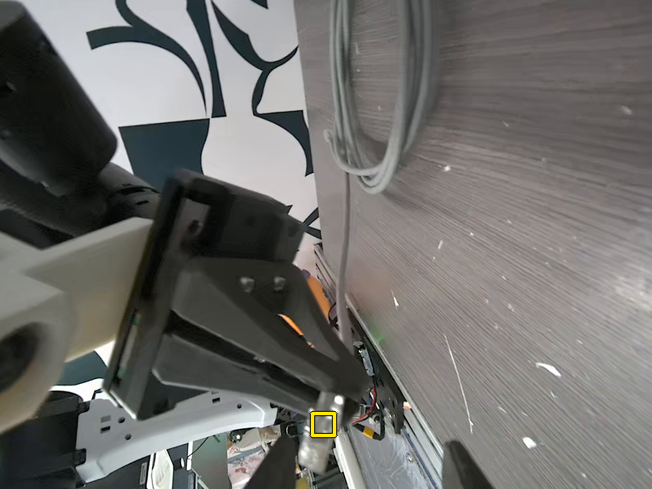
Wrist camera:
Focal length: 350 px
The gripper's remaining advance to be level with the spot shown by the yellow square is 2.0 cm.
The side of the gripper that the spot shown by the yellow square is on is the left.
